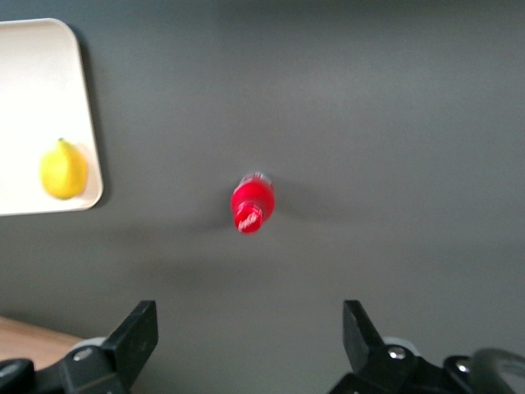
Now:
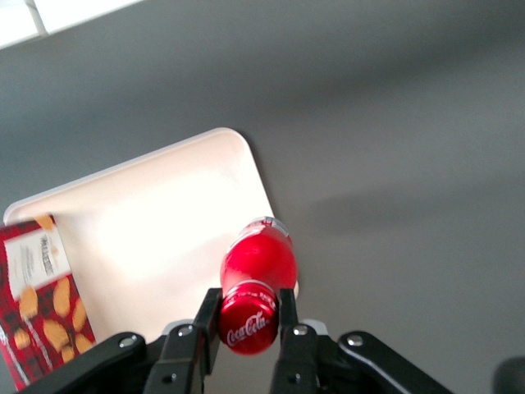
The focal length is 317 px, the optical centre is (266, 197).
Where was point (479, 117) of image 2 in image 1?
[292, 74]
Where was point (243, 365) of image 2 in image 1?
[32, 256]
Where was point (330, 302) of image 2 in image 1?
[124, 214]
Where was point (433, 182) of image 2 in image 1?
[239, 124]
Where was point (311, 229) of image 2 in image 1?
[118, 139]
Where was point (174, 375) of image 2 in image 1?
on the gripper
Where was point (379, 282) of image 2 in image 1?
[173, 207]
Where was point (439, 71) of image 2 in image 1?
[265, 20]
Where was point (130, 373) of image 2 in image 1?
on the gripper
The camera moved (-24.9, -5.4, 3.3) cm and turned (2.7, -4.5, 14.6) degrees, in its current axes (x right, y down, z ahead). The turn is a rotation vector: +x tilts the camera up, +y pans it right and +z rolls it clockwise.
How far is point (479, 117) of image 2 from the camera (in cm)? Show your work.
In image 1: (292, 74)
Lens distortion: small
Without the rotation = (292, 74) rotated by (-2.7, 4.5, -14.6) degrees = (287, 84)
Disparity in x = 287 - 479 = -192 px
Pixels from centre = 287 - 266 = 21 px
Depth = (focal length × move right - pixels from centre × move ahead) / disparity = (317 × (-24.9) - 21 × 3.3) / (-192) = (-7893.3 - 69.3) / (-192) = -7962.6 / (-192) = 41.5 cm
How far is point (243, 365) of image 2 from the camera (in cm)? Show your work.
In image 1: (32, 256)
Lens distortion: small
Without the rotation = (32, 256) rotated by (-2.7, 4.5, -14.6) degrees = (88, 320)
Disparity in x = 88 - 243 = -155 px
Pixels from centre = 88 - 266 = -178 px
Depth = (focal length × move right - pixels from centre × move ahead) / disparity = (317 × (-24.9) - (-178) × 3.3) / (-155) = (-7893.3 - (-587.4)) / (-155) = -7305.9 / (-155) = 47.1 cm
